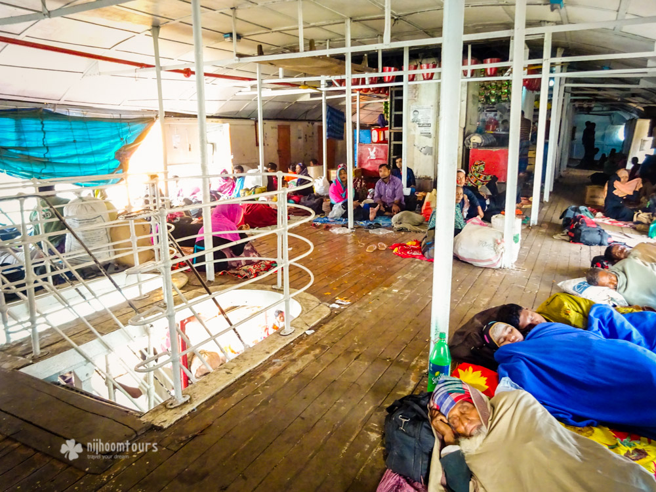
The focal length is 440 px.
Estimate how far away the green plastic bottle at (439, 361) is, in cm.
285.0
